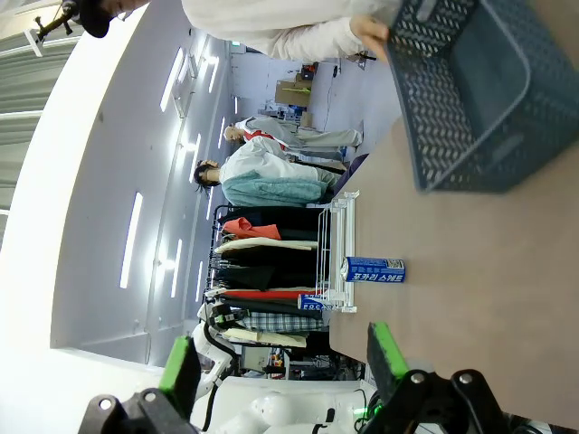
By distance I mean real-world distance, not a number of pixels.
Going straight from pixel 440,387 to pixel 165,417 covers 8.5 cm.
The image puts pixel 440,387 at a depth of 9.1 cm.
The camera sees pixel 423,415 at a depth of 8.6 cm.
Between pixel 185,396 and pixel 405,389, the distance is 7.7 cm.
